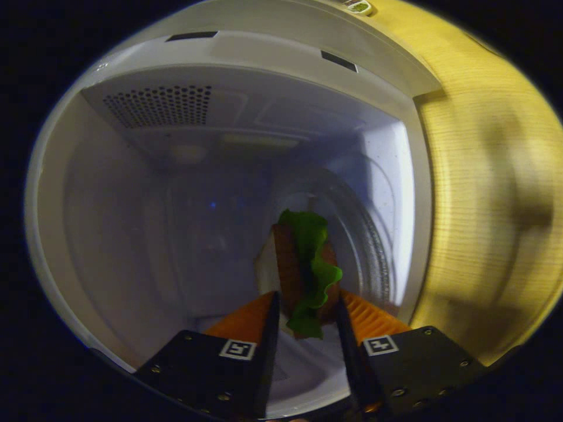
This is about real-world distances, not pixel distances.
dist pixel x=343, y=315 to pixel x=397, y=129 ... 14 centimeters
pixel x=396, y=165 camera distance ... 10 centimeters
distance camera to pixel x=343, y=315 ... 9 centimeters
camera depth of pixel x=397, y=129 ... 9 centimeters
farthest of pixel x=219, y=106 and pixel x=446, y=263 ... Pixel x=446, y=263
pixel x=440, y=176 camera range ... 10 centimeters
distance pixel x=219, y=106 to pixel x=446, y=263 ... 20 centimeters
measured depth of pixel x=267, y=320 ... 9 centimeters
